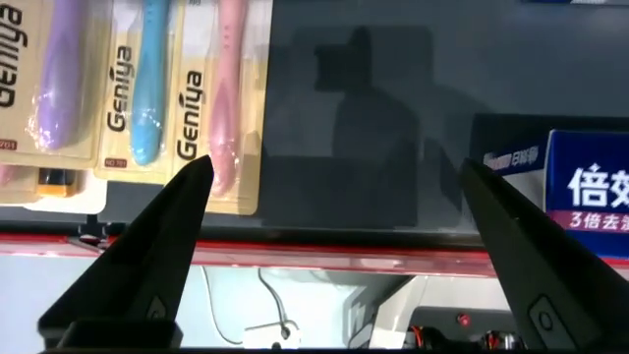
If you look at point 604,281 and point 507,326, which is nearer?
point 604,281

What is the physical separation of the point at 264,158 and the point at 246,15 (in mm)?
83

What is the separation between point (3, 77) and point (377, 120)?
195 mm

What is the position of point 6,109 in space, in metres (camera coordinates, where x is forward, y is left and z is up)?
(0.163, 0.159, 0.036)

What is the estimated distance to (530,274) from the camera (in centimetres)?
8.4

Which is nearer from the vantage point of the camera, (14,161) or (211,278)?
(14,161)

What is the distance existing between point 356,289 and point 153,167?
3.016 ft

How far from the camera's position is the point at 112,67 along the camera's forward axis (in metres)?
0.189

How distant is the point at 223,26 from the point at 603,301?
0.650 ft

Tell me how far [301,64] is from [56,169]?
15.3 centimetres

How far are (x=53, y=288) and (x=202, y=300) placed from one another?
0.522 meters

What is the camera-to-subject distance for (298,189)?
0.590ft

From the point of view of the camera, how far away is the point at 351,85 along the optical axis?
18.1cm

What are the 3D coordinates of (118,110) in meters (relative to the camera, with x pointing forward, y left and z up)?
(0.189, 0.118, 0.041)

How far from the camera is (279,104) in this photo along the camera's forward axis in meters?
0.184

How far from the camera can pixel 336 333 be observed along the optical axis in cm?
102.4

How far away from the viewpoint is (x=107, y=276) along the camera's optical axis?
0.246ft

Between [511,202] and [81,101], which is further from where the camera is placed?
[81,101]

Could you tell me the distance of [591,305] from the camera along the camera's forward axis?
66 millimetres

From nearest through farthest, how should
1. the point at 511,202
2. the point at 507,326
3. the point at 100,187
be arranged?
the point at 511,202, the point at 100,187, the point at 507,326

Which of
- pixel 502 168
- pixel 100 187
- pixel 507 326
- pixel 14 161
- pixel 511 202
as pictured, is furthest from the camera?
pixel 507 326

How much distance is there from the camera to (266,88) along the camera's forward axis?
0.186 meters

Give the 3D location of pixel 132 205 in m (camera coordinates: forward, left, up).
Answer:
(0.188, 0.109, -0.015)
